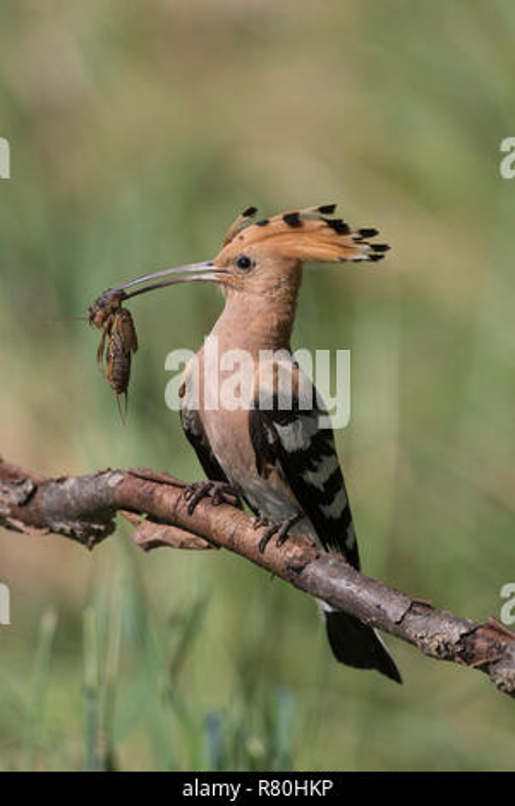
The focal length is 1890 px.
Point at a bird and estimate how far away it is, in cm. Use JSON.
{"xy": [277, 396], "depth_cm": 84.5}
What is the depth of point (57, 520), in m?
0.785
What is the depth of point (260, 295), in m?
0.874
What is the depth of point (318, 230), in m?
0.842
